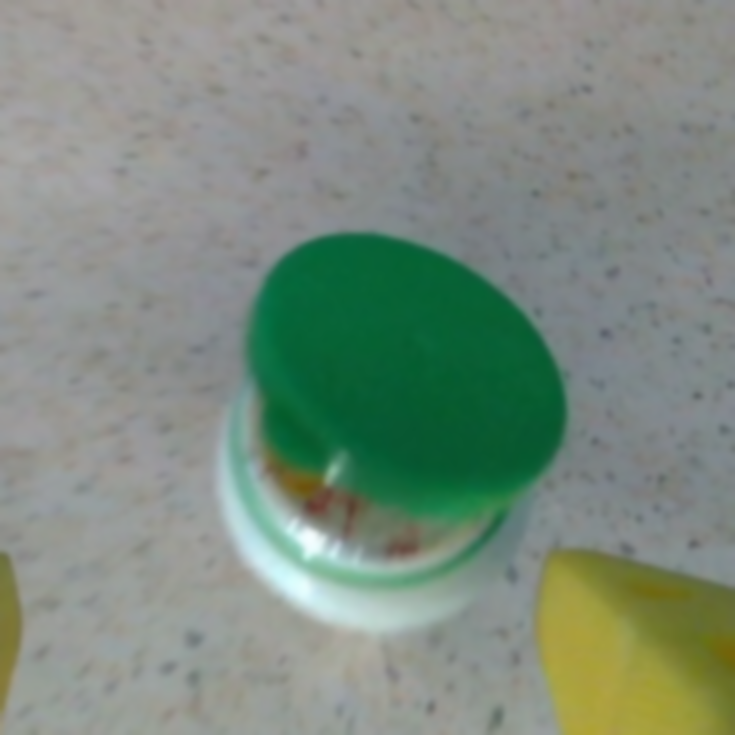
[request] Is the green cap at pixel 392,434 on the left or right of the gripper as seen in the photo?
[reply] Right.
